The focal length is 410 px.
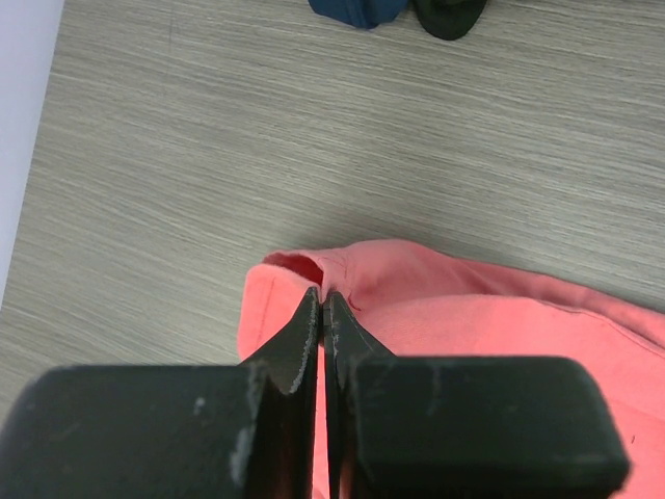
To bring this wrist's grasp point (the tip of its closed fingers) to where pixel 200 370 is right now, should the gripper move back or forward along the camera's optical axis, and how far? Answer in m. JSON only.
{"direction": "back", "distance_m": 0.116}

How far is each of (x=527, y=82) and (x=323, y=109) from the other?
0.473 ft

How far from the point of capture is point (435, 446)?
0.030 metres

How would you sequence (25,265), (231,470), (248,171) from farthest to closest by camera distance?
(25,265)
(248,171)
(231,470)

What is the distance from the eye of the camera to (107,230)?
1.184 ft

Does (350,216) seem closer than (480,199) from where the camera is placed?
No

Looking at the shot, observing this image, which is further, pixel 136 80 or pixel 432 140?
pixel 136 80

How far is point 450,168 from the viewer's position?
0.290 meters

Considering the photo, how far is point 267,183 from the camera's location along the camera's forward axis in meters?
0.323

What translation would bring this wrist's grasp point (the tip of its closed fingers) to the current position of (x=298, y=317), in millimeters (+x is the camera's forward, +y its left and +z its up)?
(-33, 7, 0)

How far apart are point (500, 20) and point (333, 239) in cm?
19.2

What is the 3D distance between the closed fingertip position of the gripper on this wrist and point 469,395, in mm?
118

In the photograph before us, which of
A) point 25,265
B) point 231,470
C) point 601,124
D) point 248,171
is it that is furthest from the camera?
point 25,265

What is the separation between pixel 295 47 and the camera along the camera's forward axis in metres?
0.313

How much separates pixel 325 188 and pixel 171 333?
0.597ft

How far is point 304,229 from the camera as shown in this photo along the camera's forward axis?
0.318m

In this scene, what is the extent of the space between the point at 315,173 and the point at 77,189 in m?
0.224

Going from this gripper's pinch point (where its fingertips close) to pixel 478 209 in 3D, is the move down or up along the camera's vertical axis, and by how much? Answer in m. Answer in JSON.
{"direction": "up", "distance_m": 0.048}

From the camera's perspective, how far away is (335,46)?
12.04 inches

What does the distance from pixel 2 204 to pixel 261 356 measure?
0.422 m

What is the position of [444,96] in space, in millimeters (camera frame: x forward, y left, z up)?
(289, -79, 111)

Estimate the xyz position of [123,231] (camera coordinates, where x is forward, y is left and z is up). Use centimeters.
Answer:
(35.7, 18.5, 1.8)

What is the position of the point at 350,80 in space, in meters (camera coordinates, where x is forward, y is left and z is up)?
(0.304, -0.013, 0.128)

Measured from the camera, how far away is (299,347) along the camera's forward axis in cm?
9.3

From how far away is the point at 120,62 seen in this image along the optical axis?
1.149 feet

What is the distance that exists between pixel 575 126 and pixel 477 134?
63mm

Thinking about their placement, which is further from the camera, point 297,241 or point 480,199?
point 297,241
